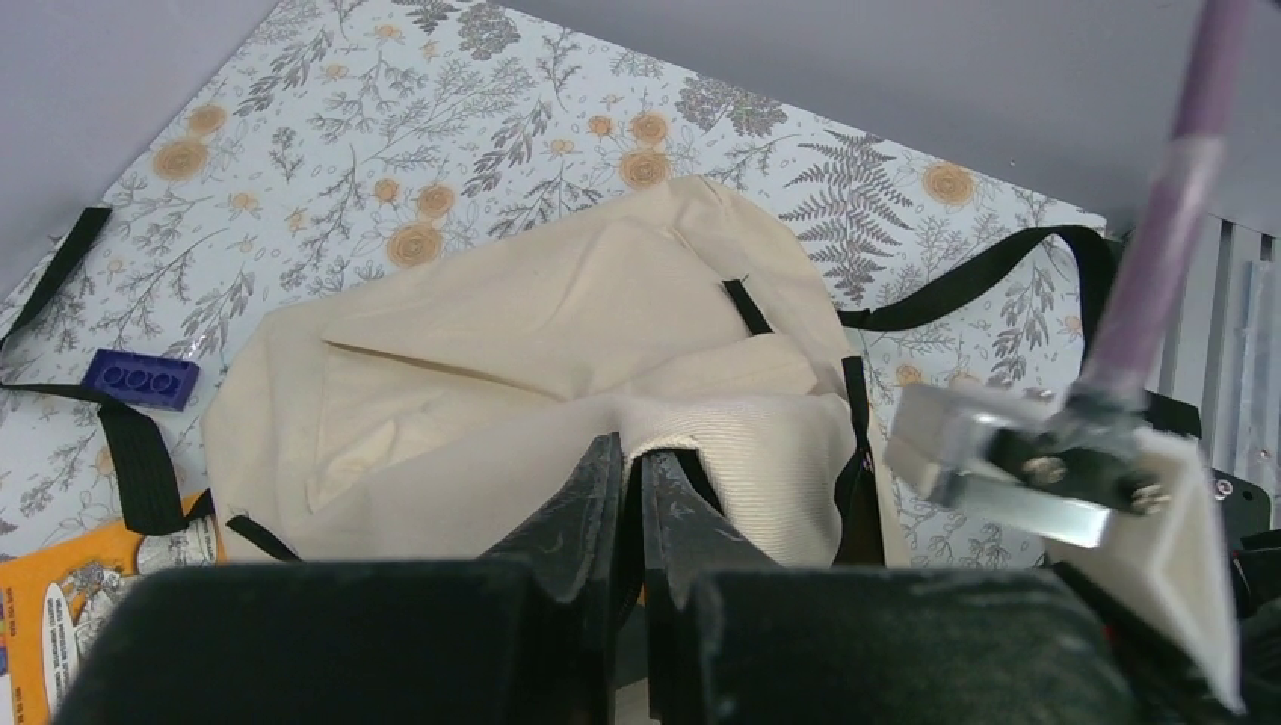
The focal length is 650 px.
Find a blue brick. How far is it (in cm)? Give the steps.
Pixel: (141, 378)
Endpoints: (134, 404), (144, 355)
Size in pixels = √((144 − 134)² + (404 − 355)²) = 50 px
Physical size ≈ 3.2 cm
Distance = focal length × physical size / size in pixels = 650 × 3.2 / 50 = 41.6 cm
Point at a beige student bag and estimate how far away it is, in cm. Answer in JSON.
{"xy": [515, 333], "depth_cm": 40.5}
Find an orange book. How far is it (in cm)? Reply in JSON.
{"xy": [59, 603], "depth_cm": 35.0}
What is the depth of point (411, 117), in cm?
51.6
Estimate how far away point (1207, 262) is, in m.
0.487
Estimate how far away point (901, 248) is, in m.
0.484
